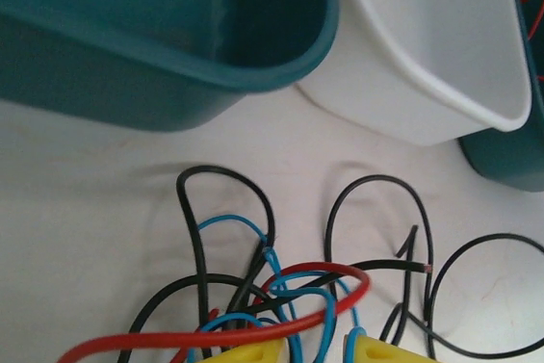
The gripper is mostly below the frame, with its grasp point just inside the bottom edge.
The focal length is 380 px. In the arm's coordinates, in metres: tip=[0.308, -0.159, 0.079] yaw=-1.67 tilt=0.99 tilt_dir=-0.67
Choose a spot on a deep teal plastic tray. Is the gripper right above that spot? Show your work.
Deep teal plastic tray: at (520, 166)
Going straight down, the gripper lands at: (206, 350)
Error right in the picture ≈ 0.212 m
Error up in the picture ≈ 0.124 m
Picture right, in the arm's axes = (cos(yaw), sin(yaw)) = (cos(-1.67), sin(-1.67)) = (-0.099, -0.995)
Picture up, in the arm's axes = (-sin(yaw), cos(yaw)) = (0.995, -0.099)
Move = error right × picture right + error up × picture up = 0.212 × (-0.099, -0.995) + 0.124 × (0.995, -0.099) = (0.102, -0.223) m
New position = tip + move = (0.308, -0.159) + (0.102, -0.223) = (0.410, -0.382) m
Length of the move = √(0.102² + (-0.223)²) = 0.245 m
Lined up (within 0.02 m)? 0.245 ≥ 0.02, so no
